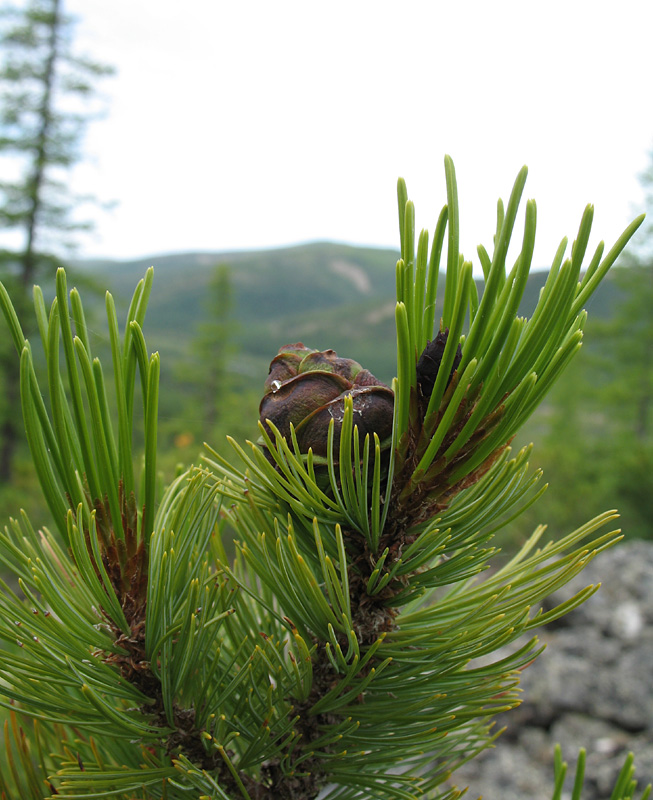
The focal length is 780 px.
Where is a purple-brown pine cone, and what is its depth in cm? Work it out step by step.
Pixel: (323, 397)
Edge pixels: (265, 383), (391, 413)
Apparent size = √((391 − 265)² + (413 − 383)²) = 130 px
True size ≈ 2.9 cm
Depth = focal length × true size / apparent size = 780 × 2.9 / 130 = 17.4 cm
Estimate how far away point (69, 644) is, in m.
0.175
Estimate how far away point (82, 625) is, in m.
0.175
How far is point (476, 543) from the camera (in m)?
0.176
